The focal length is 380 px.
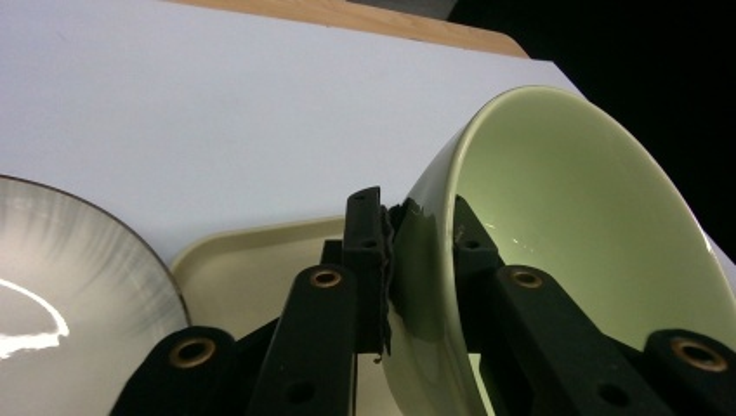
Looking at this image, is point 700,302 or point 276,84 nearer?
point 700,302

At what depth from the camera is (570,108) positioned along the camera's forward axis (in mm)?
148

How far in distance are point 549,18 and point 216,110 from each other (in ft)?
4.130

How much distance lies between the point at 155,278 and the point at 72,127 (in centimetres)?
12.1

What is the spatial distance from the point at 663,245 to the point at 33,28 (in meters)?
0.376

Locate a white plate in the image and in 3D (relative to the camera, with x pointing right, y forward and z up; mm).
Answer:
(70, 293), at (-127, 159, -36)

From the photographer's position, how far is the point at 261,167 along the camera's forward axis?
0.251 m

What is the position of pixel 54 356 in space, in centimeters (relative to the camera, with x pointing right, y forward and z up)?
(-12.5, 14.9, -5.9)

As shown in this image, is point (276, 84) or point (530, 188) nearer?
point (530, 188)

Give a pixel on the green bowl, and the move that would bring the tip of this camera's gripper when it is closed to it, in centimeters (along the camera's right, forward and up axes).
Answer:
(563, 252), offset (9.1, 7.6, -2.6)

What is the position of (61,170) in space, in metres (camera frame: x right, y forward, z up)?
(-0.162, 0.197, 0.020)

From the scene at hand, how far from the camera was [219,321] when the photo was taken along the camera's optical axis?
0.602 feet

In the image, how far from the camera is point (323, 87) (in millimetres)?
325

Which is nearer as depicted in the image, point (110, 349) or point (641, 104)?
point (110, 349)

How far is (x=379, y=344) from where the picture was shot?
7.8cm

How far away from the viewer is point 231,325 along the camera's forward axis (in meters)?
0.186

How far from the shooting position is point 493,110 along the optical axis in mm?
117

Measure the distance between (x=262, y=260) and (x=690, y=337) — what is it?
18.7cm

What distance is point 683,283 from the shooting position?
6.11 inches
